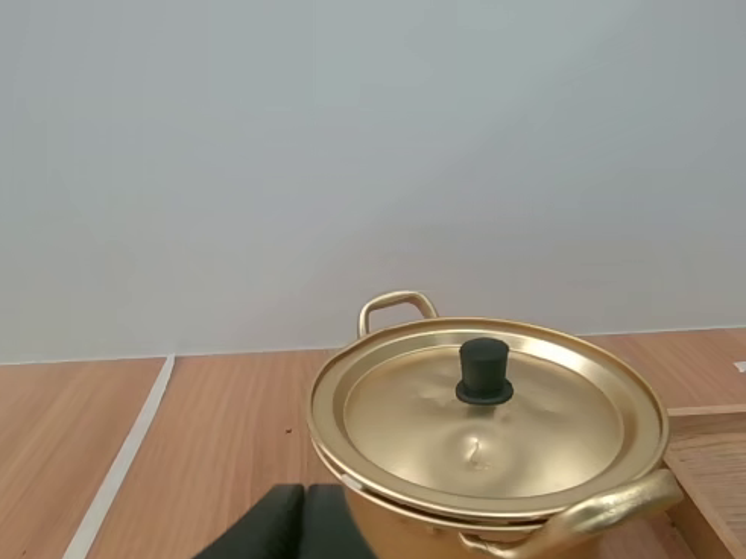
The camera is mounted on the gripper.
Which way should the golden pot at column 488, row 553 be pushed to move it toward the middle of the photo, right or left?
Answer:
left
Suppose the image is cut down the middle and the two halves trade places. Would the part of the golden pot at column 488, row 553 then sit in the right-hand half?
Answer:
no
